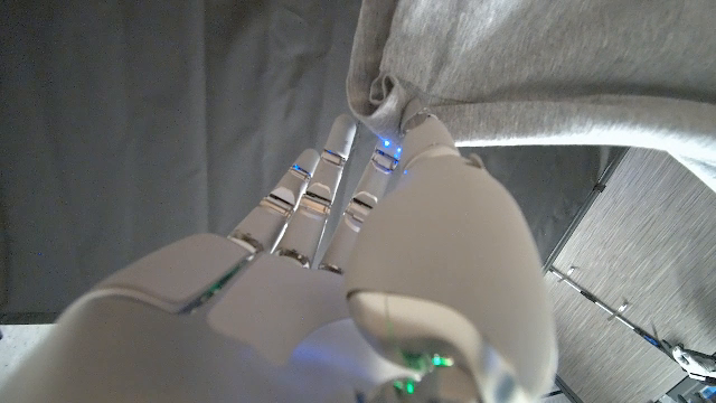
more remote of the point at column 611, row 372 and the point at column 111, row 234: the point at column 611, row 372
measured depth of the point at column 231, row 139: 47.4 cm
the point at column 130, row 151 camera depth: 44.2 cm
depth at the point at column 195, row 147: 46.5 cm
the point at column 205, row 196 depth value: 50.8 cm
